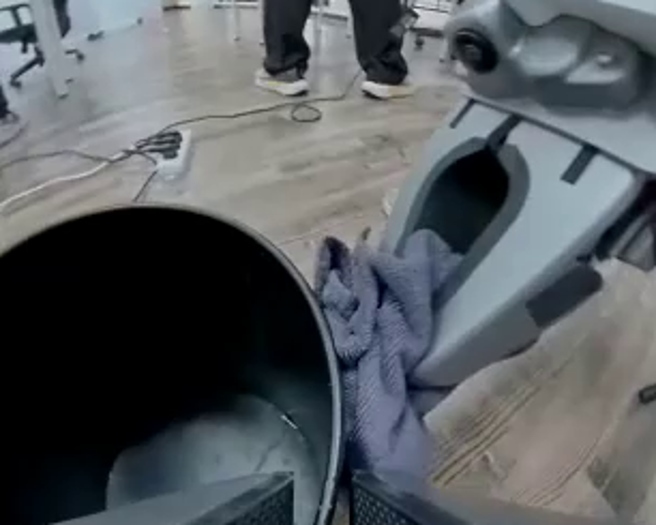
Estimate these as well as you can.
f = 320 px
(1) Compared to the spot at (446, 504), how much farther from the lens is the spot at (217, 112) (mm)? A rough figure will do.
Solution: 901
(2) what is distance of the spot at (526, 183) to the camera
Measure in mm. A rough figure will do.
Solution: 92
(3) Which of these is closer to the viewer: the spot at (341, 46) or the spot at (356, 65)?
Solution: spot at (356, 65)
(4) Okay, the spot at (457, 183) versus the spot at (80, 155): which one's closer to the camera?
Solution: spot at (457, 183)
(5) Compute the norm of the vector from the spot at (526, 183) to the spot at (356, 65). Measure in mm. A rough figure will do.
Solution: 1663
